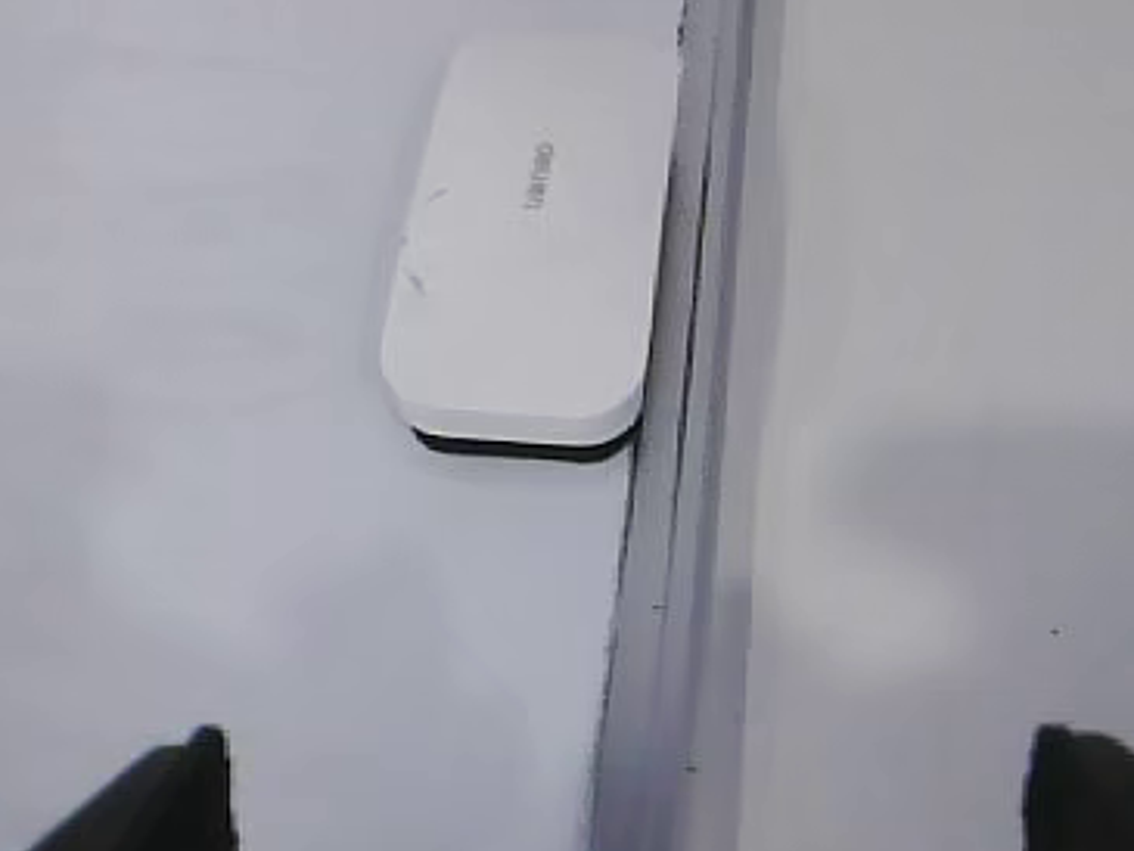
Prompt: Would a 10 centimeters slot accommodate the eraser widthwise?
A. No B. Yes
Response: B. Yes

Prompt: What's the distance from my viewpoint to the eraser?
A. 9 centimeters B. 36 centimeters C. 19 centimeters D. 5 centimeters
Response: B. 36 centimeters

